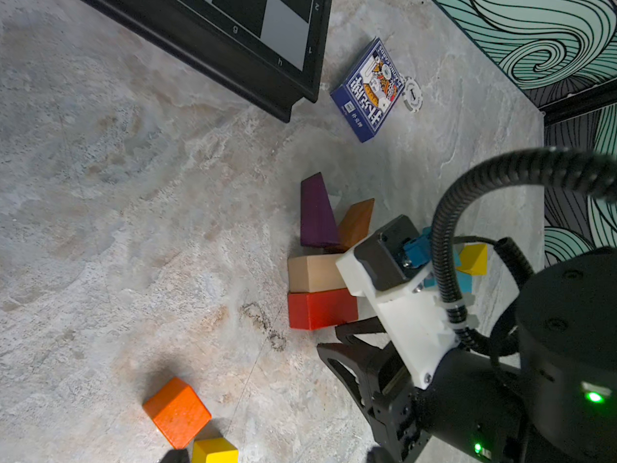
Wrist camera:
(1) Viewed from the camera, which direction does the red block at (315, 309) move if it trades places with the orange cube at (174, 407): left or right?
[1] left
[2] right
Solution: 1
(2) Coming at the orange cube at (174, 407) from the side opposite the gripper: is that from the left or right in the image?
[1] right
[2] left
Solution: 2
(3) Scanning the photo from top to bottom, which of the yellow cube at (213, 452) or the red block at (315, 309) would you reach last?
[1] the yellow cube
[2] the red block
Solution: 1
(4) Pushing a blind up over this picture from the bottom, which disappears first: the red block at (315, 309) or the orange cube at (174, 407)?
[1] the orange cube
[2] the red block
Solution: 1
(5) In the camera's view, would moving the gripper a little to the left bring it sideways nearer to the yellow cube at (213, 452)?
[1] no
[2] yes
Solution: 2
